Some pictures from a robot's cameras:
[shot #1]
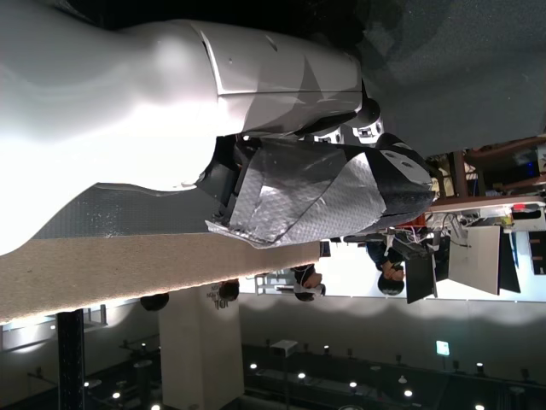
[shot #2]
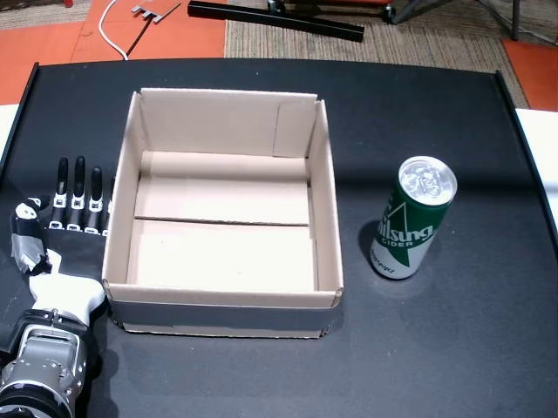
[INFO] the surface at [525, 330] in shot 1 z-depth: 2.61 meters
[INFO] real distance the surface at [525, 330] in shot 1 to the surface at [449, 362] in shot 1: 0.64 meters
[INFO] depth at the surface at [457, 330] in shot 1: 2.86 meters
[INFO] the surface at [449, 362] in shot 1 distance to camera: 2.83 meters
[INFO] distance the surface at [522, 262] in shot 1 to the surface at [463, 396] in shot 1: 1.17 meters
